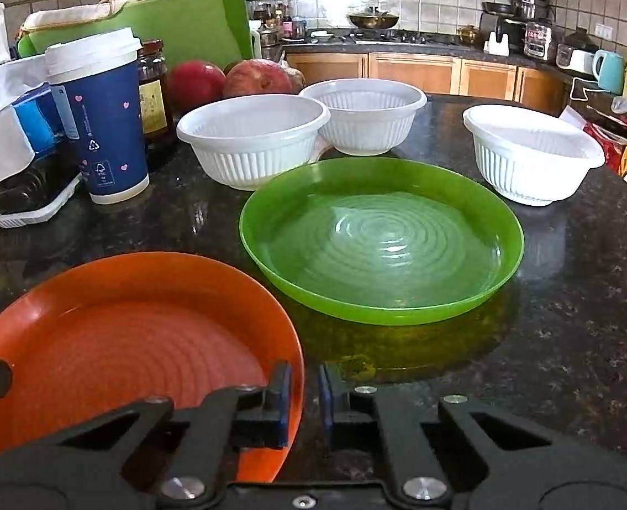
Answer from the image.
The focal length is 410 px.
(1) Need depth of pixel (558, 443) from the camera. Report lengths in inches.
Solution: I'd estimate 2.4 inches.
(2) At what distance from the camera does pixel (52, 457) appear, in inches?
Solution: I'd estimate 2.1 inches.
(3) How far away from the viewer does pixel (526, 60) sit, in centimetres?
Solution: I'd estimate 226.9 centimetres.
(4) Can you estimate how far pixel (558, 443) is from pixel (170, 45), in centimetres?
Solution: Somewhere around 70.9 centimetres.
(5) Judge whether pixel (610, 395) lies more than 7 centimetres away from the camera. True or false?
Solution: true
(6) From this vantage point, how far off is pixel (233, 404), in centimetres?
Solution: I'd estimate 8.6 centimetres.
